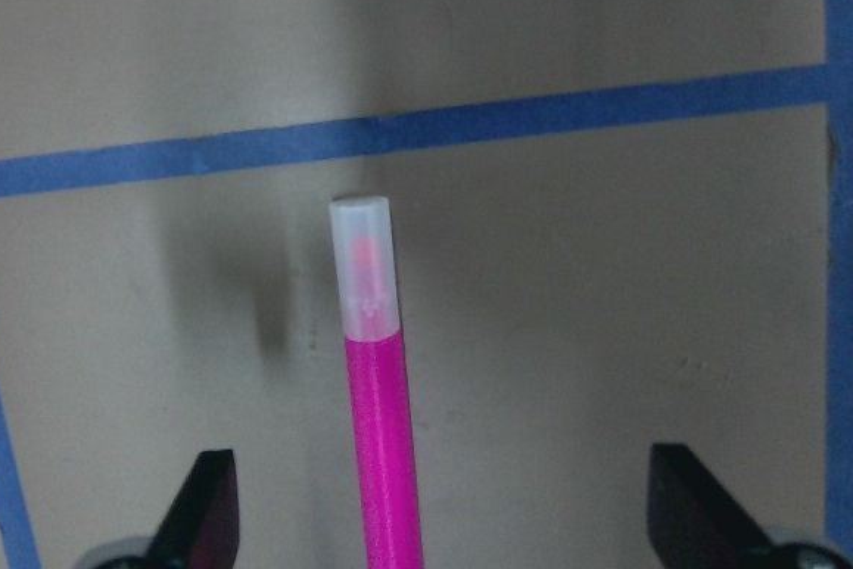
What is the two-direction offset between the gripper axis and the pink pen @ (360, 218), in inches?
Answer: Left: 0.8 inches, up: 2.2 inches
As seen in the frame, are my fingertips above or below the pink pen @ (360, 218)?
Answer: Below
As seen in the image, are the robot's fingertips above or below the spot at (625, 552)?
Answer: Above
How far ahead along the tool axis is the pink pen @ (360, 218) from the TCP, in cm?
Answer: About 2.3 centimetres
